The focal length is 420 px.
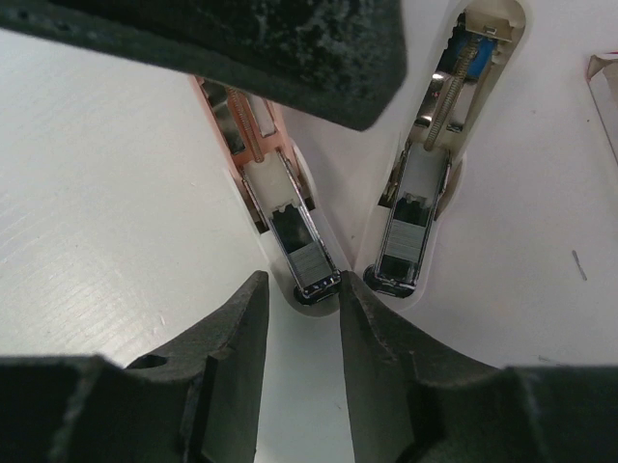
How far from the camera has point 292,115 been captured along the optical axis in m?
0.17

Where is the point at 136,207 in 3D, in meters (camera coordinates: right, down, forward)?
(-0.068, -0.009, 0.164)

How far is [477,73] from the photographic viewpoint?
0.403ft

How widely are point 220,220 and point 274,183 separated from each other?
3.2cm

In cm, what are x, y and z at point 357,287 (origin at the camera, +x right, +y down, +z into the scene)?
(1.4, 1.7, 12.3)

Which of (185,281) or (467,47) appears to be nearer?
(467,47)

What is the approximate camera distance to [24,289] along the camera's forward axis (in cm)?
15.8

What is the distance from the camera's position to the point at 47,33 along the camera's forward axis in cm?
4.4

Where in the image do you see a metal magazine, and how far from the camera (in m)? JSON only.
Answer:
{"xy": [306, 253], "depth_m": 0.146}

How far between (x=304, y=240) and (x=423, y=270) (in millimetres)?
48

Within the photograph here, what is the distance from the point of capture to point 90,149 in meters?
0.17

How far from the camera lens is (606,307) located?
0.16 meters

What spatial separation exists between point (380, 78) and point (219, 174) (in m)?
0.12

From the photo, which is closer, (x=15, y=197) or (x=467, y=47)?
(x=467, y=47)

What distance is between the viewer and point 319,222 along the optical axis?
164 millimetres

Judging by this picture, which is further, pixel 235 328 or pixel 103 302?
pixel 103 302

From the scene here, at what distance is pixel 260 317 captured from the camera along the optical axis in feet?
0.38

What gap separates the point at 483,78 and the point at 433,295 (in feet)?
0.26
